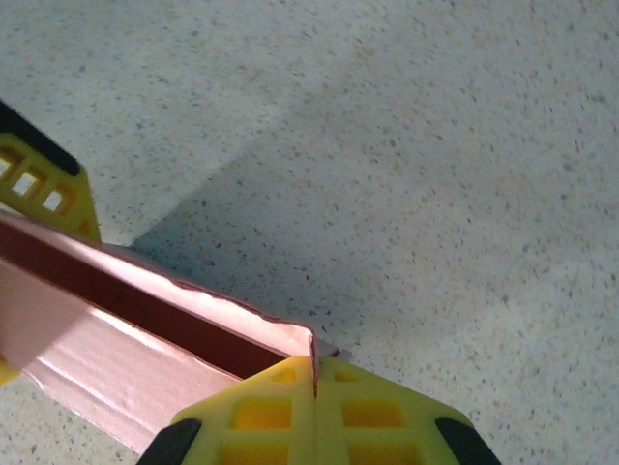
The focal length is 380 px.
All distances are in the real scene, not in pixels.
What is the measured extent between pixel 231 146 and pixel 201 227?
0.055 metres

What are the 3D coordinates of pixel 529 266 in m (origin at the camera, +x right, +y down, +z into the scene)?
(0.125, 0.017, 0.214)

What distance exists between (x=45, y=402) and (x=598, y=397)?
0.332 meters

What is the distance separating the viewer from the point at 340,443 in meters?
0.057

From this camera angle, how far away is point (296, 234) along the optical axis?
0.234m

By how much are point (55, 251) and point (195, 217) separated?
0.118 m

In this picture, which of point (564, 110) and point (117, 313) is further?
point (564, 110)

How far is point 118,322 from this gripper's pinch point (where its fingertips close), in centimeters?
6.6

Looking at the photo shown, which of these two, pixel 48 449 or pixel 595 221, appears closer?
pixel 595 221

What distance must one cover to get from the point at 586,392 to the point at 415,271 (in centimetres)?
11.1

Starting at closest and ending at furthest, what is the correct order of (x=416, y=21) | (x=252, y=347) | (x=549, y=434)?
(x=252, y=347) → (x=549, y=434) → (x=416, y=21)

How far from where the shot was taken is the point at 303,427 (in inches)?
2.41

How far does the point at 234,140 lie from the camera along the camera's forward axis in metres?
0.245

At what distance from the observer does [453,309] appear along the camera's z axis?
217 millimetres

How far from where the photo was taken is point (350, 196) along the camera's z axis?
0.760 feet

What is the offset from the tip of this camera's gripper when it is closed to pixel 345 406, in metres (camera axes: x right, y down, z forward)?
(0.005, -0.003, -0.023)

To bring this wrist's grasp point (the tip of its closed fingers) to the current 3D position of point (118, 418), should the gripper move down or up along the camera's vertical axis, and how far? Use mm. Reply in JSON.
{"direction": "down", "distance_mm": 27}

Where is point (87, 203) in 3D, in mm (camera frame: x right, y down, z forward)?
(-89, -13, 150)

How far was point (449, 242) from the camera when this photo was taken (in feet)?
0.727

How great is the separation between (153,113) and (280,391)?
23.6 centimetres

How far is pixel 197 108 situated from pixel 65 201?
129mm

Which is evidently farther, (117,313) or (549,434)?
(549,434)

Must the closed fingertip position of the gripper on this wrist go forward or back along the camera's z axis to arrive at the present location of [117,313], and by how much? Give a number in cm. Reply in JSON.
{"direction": "forward", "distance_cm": 2.7}

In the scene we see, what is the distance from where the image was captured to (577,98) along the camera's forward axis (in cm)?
22.0

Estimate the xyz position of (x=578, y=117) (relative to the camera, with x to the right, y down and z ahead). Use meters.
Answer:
(0.157, -0.069, 0.219)

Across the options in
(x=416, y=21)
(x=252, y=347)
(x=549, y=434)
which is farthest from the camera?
(x=416, y=21)

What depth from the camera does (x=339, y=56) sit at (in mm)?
242
